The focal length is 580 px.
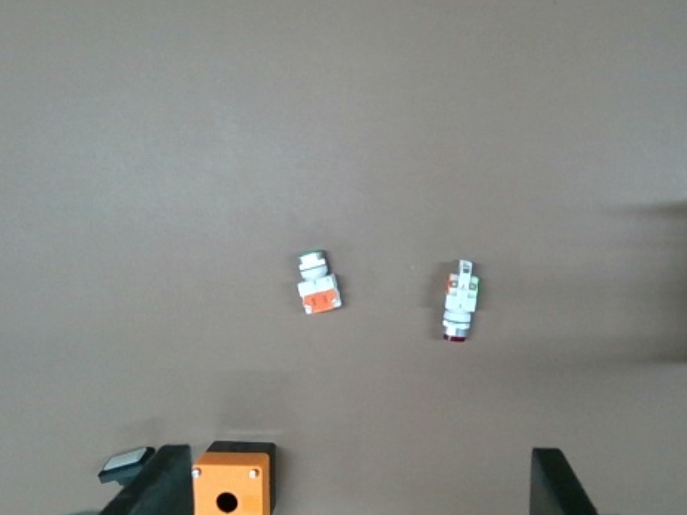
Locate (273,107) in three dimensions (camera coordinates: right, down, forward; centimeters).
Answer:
(-7.2, -15.7, 61.3)

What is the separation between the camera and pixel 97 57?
2.060 ft

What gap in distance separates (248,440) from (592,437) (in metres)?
0.379

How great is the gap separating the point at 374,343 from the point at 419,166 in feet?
0.639

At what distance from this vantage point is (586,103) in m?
0.580

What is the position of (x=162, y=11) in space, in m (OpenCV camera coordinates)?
(-0.187, -0.257, 0.618)

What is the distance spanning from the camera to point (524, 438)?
61.1cm

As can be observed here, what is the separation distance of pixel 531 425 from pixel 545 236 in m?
0.206

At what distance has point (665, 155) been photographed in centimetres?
57.5

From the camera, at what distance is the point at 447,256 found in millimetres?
606

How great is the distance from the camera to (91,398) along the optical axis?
25.85 inches

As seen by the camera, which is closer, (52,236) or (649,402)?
(649,402)

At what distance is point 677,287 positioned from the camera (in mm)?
583

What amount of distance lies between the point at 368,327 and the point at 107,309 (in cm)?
28.4

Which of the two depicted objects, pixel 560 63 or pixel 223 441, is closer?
pixel 560 63

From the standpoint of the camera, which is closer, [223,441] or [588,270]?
[588,270]

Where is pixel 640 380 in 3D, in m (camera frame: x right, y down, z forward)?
(0.322, 0.134, 0.594)

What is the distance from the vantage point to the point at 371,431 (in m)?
0.629

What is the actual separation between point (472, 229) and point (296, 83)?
240 mm

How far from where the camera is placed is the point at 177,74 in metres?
0.621

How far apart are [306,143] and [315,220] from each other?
81mm
